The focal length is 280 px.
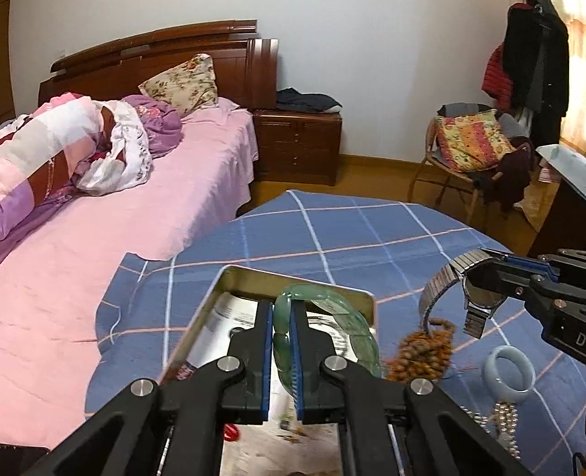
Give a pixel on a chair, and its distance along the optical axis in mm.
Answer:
[431,137], 1354 mm

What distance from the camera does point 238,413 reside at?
0.065 meters

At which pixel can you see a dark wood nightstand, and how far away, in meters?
(296, 144), 1.646 meters

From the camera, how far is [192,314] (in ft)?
0.844

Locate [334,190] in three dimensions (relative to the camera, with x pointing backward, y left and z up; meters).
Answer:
(-1.759, -0.266, 0.303)

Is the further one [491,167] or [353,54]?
[353,54]

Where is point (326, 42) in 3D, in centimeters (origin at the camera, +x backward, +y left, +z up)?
(-158.3, -24.9, 134.0)

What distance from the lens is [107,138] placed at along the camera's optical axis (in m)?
0.797

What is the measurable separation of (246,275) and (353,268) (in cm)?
13.5

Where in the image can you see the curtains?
[581, 35]

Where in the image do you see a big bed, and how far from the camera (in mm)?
[183, 176], 858 mm

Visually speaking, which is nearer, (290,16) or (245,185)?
(245,185)

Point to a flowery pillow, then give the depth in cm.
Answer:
(183, 83), 136.2 cm

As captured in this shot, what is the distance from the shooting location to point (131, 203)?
69.9 cm

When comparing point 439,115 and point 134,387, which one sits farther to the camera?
point 439,115

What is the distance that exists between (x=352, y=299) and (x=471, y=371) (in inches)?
6.15

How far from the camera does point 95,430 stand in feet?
0.143

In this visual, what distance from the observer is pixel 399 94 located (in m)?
1.802

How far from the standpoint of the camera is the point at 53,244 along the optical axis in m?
0.523

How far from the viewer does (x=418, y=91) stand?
1773mm

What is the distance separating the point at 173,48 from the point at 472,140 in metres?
1.883

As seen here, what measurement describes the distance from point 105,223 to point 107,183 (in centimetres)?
19.3

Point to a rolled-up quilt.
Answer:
(14, 176)
